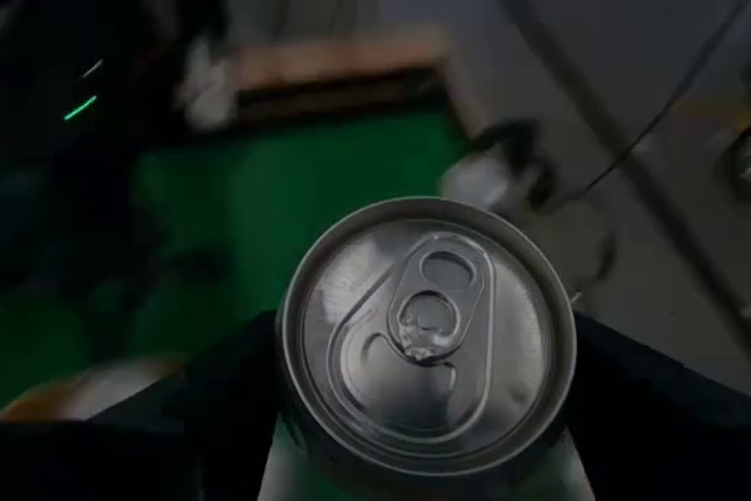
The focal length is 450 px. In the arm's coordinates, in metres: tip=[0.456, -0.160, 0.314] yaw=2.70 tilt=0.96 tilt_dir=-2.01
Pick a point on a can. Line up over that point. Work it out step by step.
Can: at (427, 320)
Going straight down, the gripper lands at: (405, 330)
Error right in the image ~ 0.002 m
Error up in the image ~ -0.008 m, ignoring height (the point only appears above the landing spot because of the viewpoint)
Image right, in the arm's axes = (cos(yaw), sin(yaw)) = (cos(2.70), sin(2.70)) = (-0.904, 0.427)
Image up, in the arm's axes = (-sin(yaw), cos(yaw)) = (-0.427, -0.904)
Move = error right * image right + error up * image up = 0.002 * (-0.904, 0.427) + (-0.008) * (-0.427, -0.904) = (0.002, 0.008) m
Goal = tip + move = (0.456, -0.160) + (0.002, 0.008) = (0.458, -0.152) m
Length of the move = sqrt(0.002**2 + 0.008**2) = 0.008 m
Lined up already (within 0.02 m)? 0.008 < 0.02, so yes
